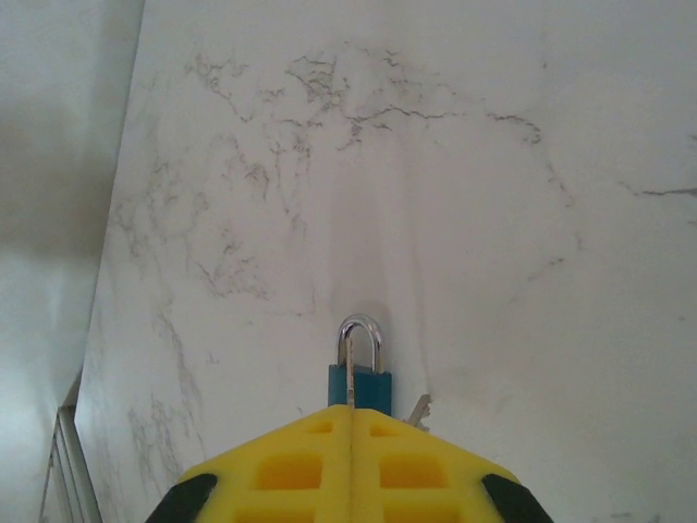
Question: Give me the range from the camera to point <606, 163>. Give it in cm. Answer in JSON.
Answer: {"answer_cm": 9.7}

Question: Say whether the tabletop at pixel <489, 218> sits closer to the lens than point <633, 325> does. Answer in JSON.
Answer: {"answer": false}

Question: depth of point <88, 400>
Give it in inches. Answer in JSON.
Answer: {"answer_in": 16.9}

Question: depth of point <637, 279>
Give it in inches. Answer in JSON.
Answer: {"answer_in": 3.6}

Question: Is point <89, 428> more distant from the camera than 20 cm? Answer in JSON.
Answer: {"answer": true}

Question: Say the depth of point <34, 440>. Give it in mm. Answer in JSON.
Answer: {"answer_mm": 525}

